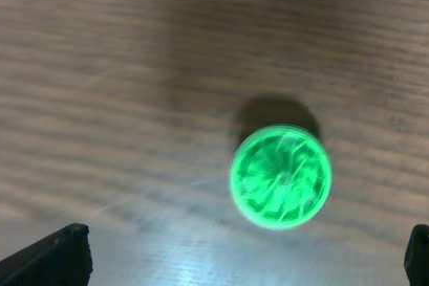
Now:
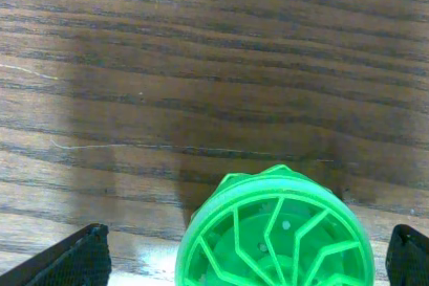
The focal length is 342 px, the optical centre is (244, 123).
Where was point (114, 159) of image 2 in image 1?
[190, 123]
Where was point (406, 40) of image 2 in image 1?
[350, 62]
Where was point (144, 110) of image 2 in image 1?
[208, 96]
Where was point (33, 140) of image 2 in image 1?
[146, 111]
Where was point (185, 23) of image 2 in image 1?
[232, 51]
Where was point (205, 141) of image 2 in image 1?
[240, 115]
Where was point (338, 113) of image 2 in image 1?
[313, 101]
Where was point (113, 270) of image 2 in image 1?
[185, 188]
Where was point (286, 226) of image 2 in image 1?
[284, 149]
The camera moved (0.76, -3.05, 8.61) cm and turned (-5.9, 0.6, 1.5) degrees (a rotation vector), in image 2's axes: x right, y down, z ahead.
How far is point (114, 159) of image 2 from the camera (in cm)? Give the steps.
In image 1: (190, 123)
Lens distortion: small
Without the rotation = (190, 123) rotated by (5.9, -0.6, -1.5) degrees = (186, 89)
Disparity in x = 186 − 114 = 72 px
Pixels from centre = 186 − 244 = -58 px
Depth = (focal length × move right − pixels from centre × move ahead) ÷ disparity = (342 × 0.76 − (-58) × 8.61) ÷ 72 = (259.92 − (-499.38)) ÷ 72 = 759.3 ÷ 72 = 10.5 cm
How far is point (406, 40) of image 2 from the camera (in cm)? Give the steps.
In image 1: (350, 62)
Lens distortion: small
Without the rotation = (350, 62) rotated by (5.9, -0.6, -1.5) degrees = (347, 22)
Disparity in x = 347 − 406 = -59 px
Pixels from centre = 347 − 244 = 103 px
Depth = (focal length × move right − pixels from centre × move ahead) ÷ disparity = (342 × 0.76 − 103 × 8.61) ÷ (-59) = (259.92 − 886.83) ÷ (-59) = -626.91 ÷ (-59) = 10.6 cm
